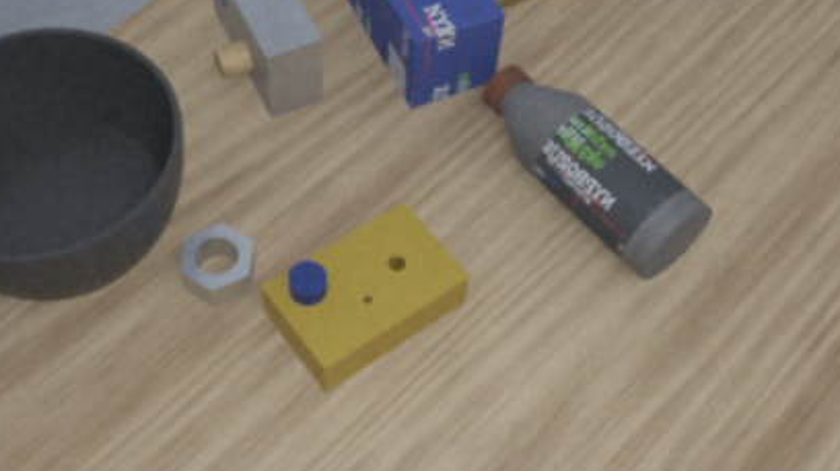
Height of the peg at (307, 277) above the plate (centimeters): 1.2 cm
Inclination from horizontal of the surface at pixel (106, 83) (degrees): 78 degrees
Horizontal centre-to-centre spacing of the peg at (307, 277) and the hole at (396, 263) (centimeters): 5.0 cm
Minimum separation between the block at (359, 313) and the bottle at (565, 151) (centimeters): 7.6 cm
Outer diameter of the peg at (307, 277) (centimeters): 2.1 cm
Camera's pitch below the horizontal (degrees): 58 degrees
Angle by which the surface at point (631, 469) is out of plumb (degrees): 90 degrees
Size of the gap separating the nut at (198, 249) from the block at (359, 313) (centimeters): 1.4 cm
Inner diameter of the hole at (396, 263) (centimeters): 1.0 cm
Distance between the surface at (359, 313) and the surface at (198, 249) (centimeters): 10.2 cm
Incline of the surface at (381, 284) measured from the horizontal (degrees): 0 degrees
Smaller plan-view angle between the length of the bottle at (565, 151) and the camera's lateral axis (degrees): 50 degrees
